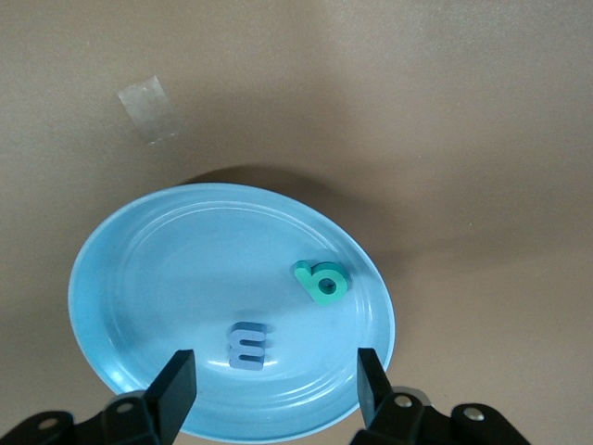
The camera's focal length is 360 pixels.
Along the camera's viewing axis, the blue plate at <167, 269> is 22cm out.
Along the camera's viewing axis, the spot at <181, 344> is 25cm out.
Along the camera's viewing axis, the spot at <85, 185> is 21cm out.
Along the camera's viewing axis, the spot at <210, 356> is 25cm out.
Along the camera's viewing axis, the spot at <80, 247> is 22cm out.
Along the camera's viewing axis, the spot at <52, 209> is 21cm out.
